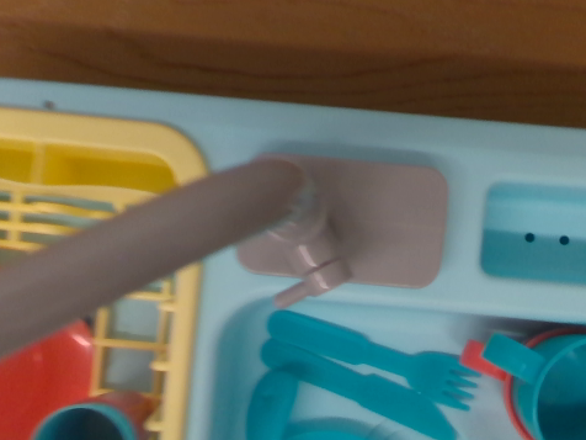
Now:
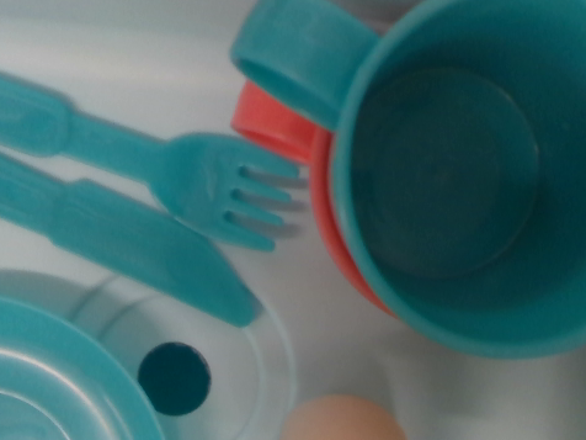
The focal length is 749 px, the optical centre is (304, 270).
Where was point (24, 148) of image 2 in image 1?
[346, 360]
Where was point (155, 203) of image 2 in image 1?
[408, 386]
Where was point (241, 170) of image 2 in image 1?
[451, 371]
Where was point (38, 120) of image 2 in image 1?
[354, 347]
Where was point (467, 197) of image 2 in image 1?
[563, 390]
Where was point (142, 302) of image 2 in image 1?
[398, 432]
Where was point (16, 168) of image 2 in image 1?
[342, 369]
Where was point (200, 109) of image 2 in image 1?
[429, 341]
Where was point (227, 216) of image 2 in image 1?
[444, 392]
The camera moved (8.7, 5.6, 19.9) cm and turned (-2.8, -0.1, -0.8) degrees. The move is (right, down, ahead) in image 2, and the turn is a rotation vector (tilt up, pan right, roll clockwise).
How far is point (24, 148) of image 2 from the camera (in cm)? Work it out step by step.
Same point in image 1: (346, 360)
Lens distortion: small
With the camera's turn undone = (346, 360) rotated by (2.8, 0.1, 0.8) degrees = (346, 324)
Parallax in x = 346 - 24 = 322 px
Pixels from centre = 346 - 304 = 42 px
Depth = (focal length · move right - pixels from centre · move ahead) / parallax = (749 · 8.7 - 42 · 19.9) / 322 = (6516.3 - 835.8) / 322 = 5680.5 / 322 = 17.6 cm
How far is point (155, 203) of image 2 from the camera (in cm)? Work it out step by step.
Same point in image 1: (408, 386)
Lens distortion: small
With the camera's turn undone = (408, 386) rotated by (2.8, 0.1, 0.8) degrees = (407, 350)
Parallax in x = 407 - 155 = 252 px
Pixels from centre = 407 - 304 = 103 px
Depth = (focal length · move right - pixels from centre · move ahead) / parallax = (749 · 8.7 - 103 · 19.9) / 252 = (6516.3 - 2049.7) / 252 = 4466.6 / 252 = 17.7 cm
